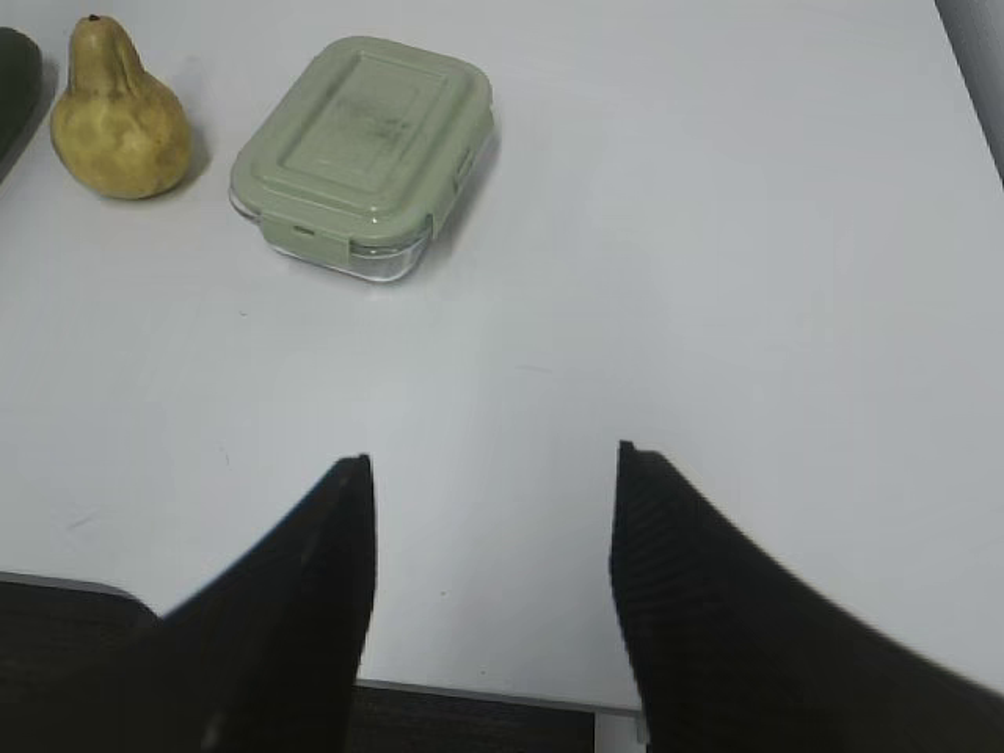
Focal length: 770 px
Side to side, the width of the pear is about 0.064 meters.
